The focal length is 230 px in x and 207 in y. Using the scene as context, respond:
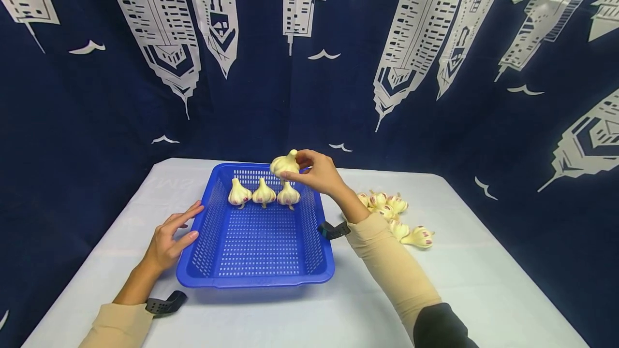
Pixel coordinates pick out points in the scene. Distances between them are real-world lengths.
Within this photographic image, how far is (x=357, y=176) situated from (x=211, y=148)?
0.513 meters

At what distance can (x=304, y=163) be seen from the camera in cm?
50.0

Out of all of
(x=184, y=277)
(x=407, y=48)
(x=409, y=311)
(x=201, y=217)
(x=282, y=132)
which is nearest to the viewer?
(x=409, y=311)

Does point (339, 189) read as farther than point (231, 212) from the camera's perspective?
No

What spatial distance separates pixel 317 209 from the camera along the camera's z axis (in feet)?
1.753

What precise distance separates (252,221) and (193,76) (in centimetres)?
43.2

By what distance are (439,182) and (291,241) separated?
601 mm

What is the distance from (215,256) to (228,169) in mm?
243

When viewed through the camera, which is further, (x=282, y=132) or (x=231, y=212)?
(x=282, y=132)

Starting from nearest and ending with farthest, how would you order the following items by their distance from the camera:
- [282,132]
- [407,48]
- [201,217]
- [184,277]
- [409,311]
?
[409,311]
[184,277]
[201,217]
[407,48]
[282,132]

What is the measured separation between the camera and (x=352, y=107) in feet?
2.264

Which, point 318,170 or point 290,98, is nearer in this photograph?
point 318,170

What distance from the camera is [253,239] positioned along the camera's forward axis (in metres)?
0.548

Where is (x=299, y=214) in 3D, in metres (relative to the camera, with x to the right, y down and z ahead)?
(-0.011, 0.119, 0.612)

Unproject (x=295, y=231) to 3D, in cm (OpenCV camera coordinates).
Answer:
(-1.9, 16.0, 58.6)

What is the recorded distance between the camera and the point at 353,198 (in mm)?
415

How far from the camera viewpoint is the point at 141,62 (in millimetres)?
533

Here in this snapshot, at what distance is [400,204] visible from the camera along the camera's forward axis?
646 mm

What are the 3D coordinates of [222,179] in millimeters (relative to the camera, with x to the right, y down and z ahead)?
(-210, 15, 598)

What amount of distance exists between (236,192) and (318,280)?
320mm

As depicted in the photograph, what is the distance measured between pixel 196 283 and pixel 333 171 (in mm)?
309

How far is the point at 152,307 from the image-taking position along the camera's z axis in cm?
38.0

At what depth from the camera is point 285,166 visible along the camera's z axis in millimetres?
458
